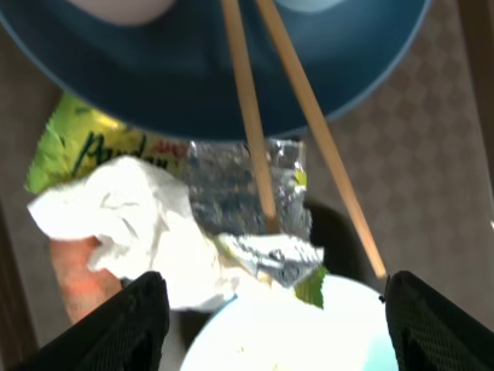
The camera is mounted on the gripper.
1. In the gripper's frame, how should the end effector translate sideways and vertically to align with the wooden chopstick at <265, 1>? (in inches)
left 0.2 in / up 2.2 in
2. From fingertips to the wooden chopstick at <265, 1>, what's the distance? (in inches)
5.1 in
